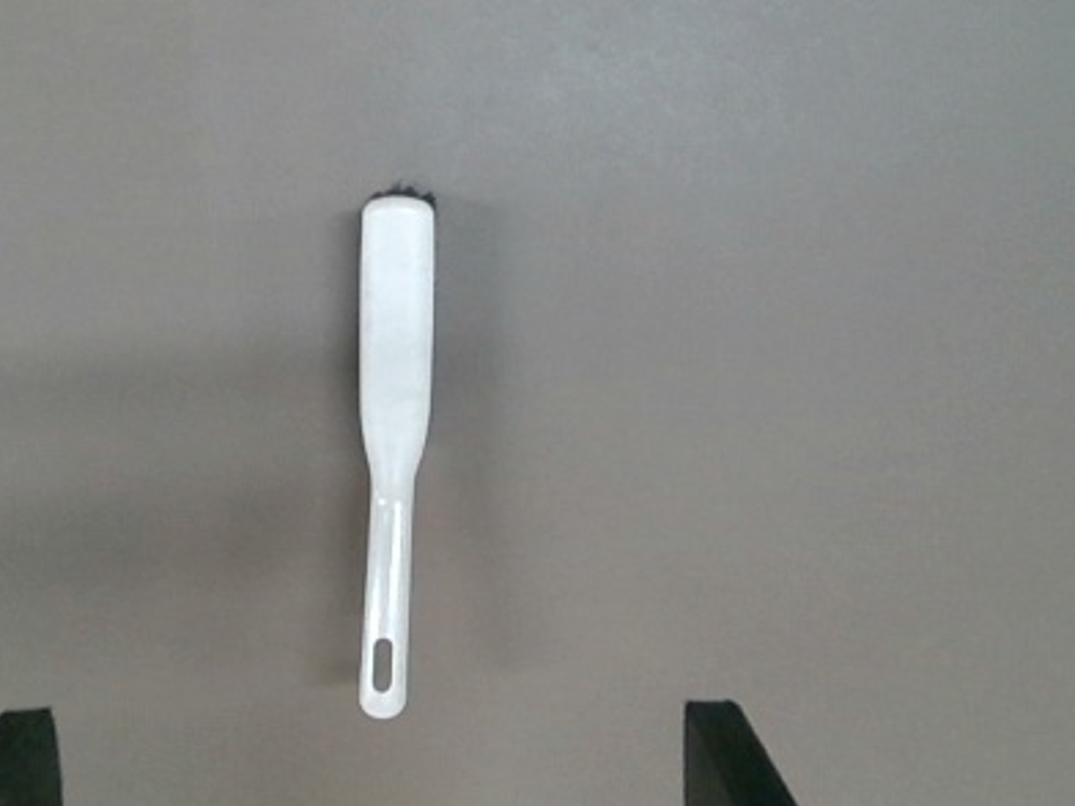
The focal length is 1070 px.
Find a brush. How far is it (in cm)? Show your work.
Pixel: (399, 390)
Opposite edges: (397, 193), (397, 716)
Span in pixels = 716 − 193 = 523 px
Physical span ≈ 29.2 cm
Depth = focal length × physical span / span in pixels = 1070 × 29.2 / 523 = 59.7 cm
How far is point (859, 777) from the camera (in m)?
0.663
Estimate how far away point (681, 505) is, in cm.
63.9
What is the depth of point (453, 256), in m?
0.616
